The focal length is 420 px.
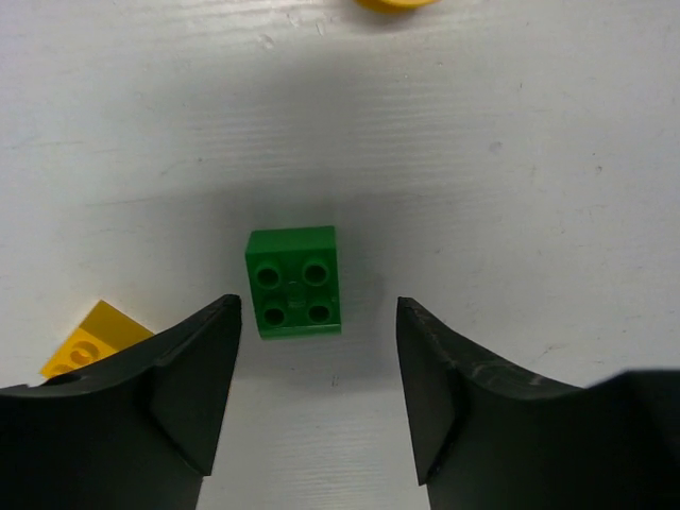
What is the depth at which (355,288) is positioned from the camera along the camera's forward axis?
17.2 cm

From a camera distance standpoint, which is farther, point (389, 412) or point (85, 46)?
point (389, 412)

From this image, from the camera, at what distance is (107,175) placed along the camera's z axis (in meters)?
0.15

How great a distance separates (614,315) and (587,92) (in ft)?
0.33

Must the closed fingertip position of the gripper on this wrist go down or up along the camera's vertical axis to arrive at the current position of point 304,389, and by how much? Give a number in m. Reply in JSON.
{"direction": "down", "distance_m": 0.045}

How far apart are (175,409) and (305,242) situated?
73 millimetres

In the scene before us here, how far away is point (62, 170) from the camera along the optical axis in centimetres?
14.6

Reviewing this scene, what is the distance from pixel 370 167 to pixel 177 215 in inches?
2.88

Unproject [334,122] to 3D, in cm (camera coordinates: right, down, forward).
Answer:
(0.1, -4.6, 14.2)

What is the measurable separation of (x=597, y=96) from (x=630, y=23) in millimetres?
22

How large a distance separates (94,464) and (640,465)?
0.07 metres

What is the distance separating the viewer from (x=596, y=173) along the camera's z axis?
15.3 centimetres

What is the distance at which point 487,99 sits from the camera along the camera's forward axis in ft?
0.46

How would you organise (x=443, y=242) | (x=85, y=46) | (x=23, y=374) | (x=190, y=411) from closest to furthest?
(x=190, y=411) → (x=85, y=46) → (x=443, y=242) → (x=23, y=374)

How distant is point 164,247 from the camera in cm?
16.1

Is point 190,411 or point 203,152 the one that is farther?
point 203,152

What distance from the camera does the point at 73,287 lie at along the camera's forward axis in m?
0.17

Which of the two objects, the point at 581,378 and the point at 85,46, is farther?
the point at 581,378

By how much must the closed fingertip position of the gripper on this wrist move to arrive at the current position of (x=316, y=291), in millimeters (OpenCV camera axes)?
(0, -5, -1)

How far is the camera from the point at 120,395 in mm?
66

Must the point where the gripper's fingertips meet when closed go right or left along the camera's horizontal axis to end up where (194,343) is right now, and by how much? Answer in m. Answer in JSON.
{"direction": "left", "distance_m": 0.028}

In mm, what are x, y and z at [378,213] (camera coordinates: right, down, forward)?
(18, -17, 157)

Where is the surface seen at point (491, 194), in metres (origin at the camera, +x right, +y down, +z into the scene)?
(0.059, -0.024, 0.155)

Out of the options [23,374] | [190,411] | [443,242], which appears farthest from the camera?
[23,374]

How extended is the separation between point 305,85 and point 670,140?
0.13m

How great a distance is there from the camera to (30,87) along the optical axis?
0.438 ft

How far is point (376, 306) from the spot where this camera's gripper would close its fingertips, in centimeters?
3.7
